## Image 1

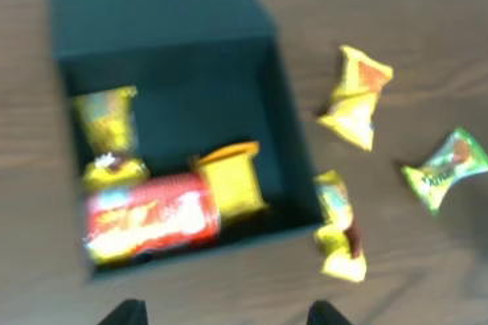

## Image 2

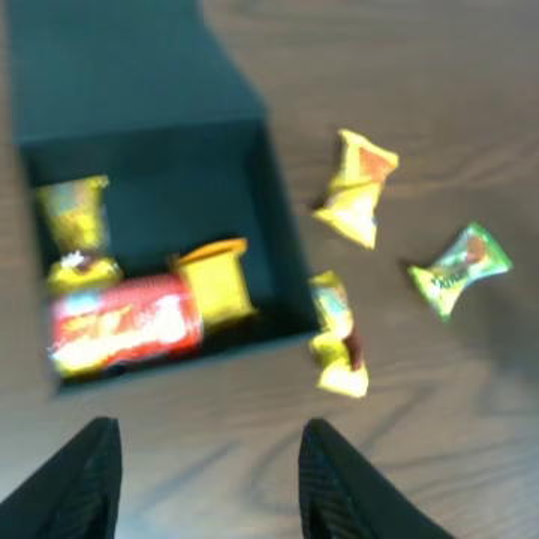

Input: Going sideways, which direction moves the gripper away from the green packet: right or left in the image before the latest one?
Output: left
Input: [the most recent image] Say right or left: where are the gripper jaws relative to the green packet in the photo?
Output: left
